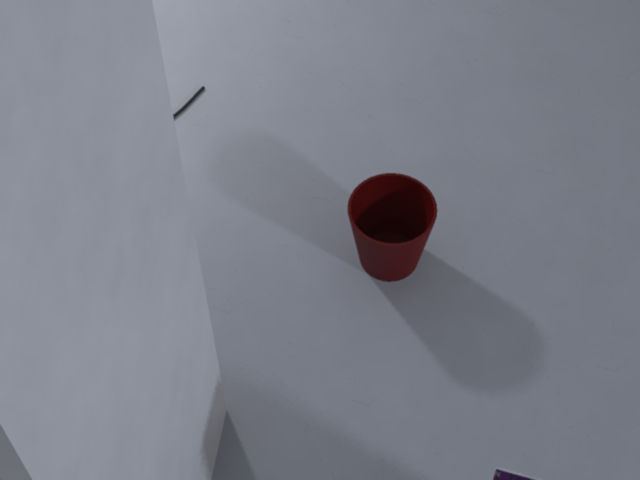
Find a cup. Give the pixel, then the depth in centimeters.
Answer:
(391, 221), 122.5 centimeters

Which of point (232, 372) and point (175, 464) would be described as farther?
point (232, 372)

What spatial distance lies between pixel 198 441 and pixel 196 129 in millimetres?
455

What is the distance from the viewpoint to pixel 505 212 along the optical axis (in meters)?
1.256

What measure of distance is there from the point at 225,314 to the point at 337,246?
0.145 meters

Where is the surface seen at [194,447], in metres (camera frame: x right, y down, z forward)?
(-0.108, 0.179, 0.978)

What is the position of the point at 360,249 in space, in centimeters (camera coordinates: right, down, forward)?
(4.2, 1.0, 117.2)

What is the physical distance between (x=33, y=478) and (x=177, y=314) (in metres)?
0.294

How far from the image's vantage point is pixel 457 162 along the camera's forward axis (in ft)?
4.253

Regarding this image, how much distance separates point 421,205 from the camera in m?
1.183

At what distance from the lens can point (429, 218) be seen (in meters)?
1.169

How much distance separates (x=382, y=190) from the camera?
1.190 metres

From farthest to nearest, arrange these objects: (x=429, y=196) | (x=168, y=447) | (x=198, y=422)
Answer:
(x=429, y=196) → (x=198, y=422) → (x=168, y=447)

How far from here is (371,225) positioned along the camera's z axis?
48.08 inches

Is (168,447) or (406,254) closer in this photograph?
(168,447)

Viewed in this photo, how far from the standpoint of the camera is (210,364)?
100.6 cm

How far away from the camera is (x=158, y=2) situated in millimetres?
1446

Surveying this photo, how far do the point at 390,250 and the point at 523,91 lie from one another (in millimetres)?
337
